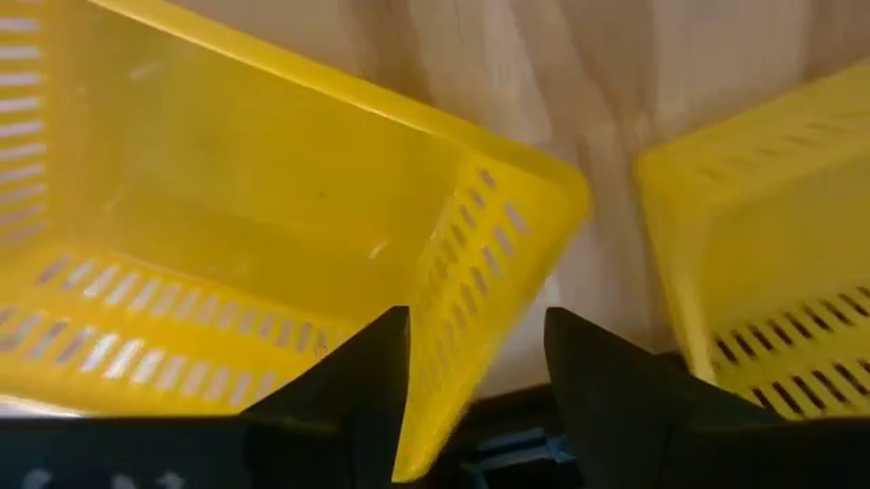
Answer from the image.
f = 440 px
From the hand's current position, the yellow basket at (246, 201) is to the left.
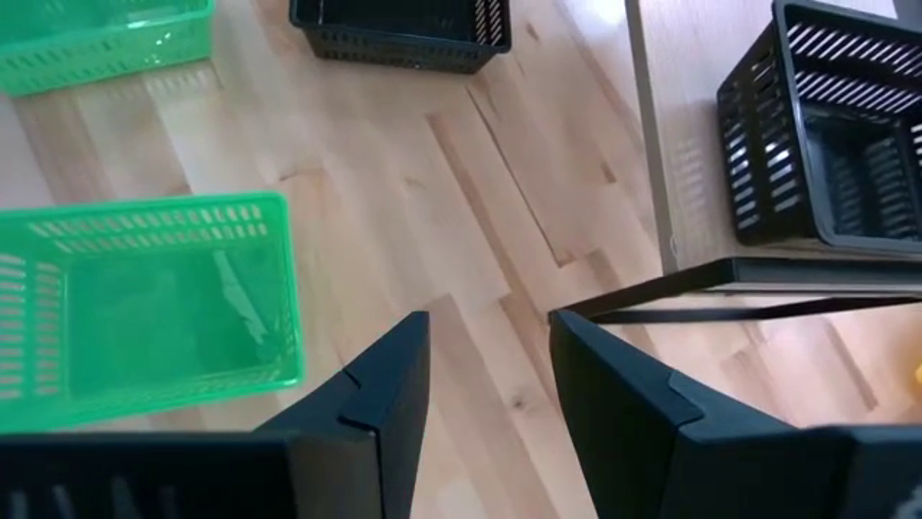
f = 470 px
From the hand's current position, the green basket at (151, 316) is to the left.
